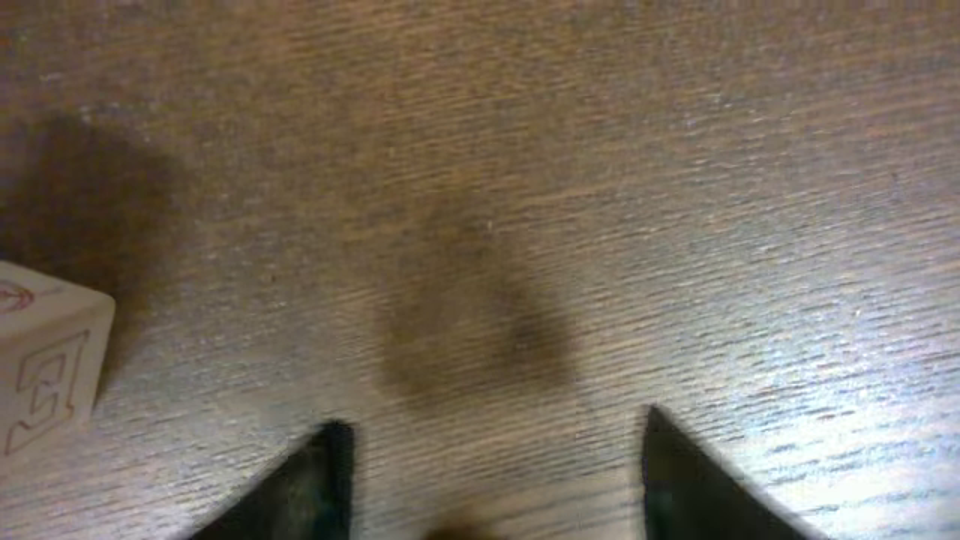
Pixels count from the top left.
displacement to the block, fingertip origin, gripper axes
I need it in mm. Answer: left by 78 millimeters, up by 26 millimeters, forward by 6 millimeters
